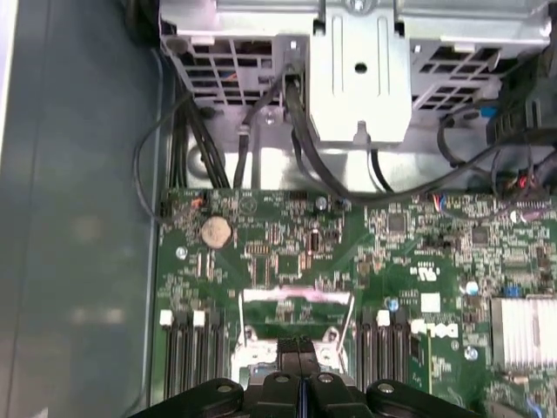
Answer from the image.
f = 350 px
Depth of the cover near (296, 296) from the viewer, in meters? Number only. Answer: 0.231
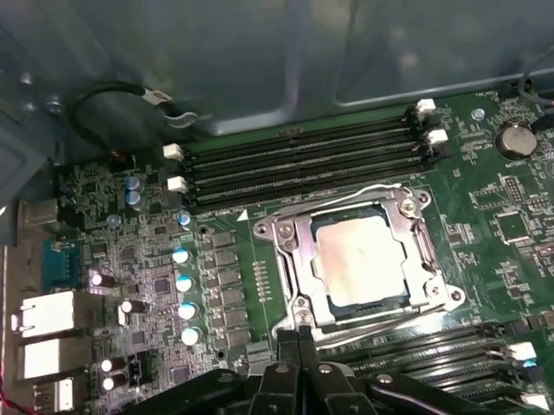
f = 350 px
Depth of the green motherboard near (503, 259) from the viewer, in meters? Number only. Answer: 0.187
